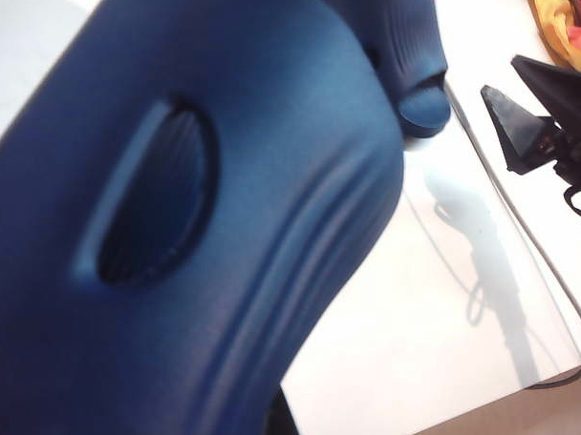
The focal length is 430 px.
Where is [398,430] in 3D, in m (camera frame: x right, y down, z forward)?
(0.090, 0.177, 0.360)

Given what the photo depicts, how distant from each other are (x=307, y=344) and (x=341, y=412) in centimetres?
5.9

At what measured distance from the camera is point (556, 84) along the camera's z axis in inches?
13.73

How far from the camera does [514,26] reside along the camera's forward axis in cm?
69.4

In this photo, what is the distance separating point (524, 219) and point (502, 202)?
47 mm

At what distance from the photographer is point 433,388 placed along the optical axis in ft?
1.29

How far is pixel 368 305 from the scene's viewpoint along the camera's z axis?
14.80 inches

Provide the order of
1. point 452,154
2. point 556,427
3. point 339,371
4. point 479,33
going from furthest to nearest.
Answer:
point 556,427, point 479,33, point 452,154, point 339,371

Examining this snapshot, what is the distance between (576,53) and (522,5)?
122 millimetres

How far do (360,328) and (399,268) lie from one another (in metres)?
0.08

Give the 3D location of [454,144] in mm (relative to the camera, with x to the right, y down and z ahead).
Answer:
(194, -86, 513)

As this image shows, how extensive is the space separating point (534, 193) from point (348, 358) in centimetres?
40.5

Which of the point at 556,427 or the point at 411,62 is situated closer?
the point at 411,62

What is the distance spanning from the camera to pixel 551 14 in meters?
0.73

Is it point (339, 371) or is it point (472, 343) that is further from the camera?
point (472, 343)

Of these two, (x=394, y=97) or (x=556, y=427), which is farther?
(x=556, y=427)

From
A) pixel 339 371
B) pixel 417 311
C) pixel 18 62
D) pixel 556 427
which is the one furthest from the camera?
pixel 556 427

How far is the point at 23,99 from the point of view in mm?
261

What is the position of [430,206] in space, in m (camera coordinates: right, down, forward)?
(0.148, -0.012, 0.459)

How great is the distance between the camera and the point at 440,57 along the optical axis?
1.430ft

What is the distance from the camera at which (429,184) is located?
0.47 metres

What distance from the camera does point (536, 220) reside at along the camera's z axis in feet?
1.90

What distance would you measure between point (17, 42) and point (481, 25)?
0.59 meters
